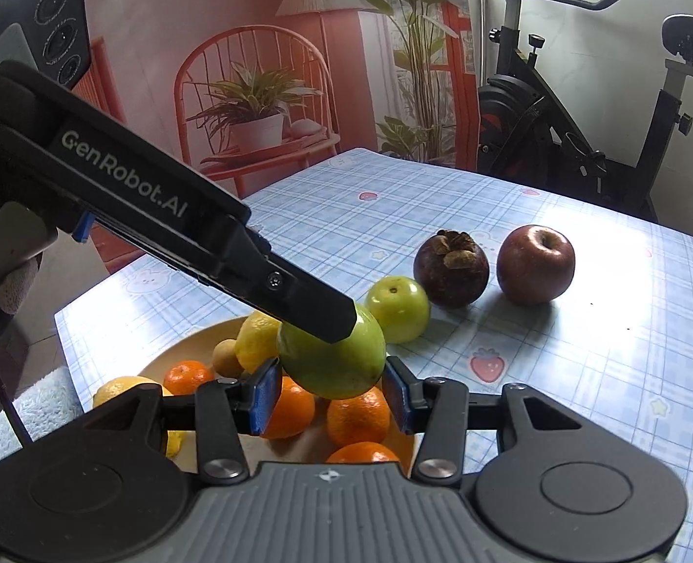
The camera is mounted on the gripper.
### Guess how far the exercise bike seen at (554, 111) is from the lens. Report lengths in cm. No need to be exact.
88

### Guess how far the spot at (262, 396) is from the lens. Report lengths in cm. No need to be exact.
10

### Checking: how far is the large orange mural seen at (244, 74) from my camera right now in cm? No need to be exact.
77

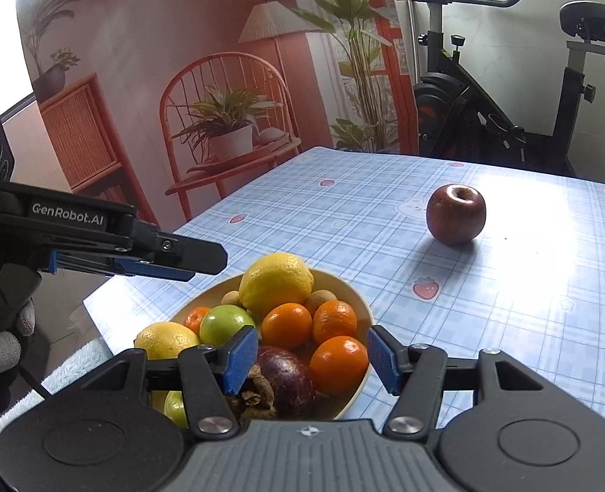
### Guess how far the dark red apple seen at (456, 213) is from the lens. Report lengths in cm. No need to be exact.
29

### Guess how far the counter seen at (552, 295) is from the lens. Report lengths in cm. No need to be exact.
22

### Checking: how far is the fruit bowl seen at (358, 300) from my camera right now in cm? No need to be exact.
25

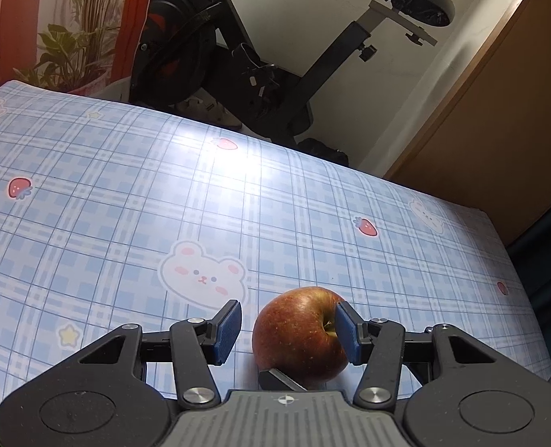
### Guess how far the table seen at (113, 204) is from the lens. Report lengths in cm. No need to be exact.
22

### Guess how far the spot at (243, 8) is from the lens. Report lengths in cm. No need to be exact.
95

### Checking: how far is the spot at (451, 205) from my camera right now in cm? No need to be exact.
46

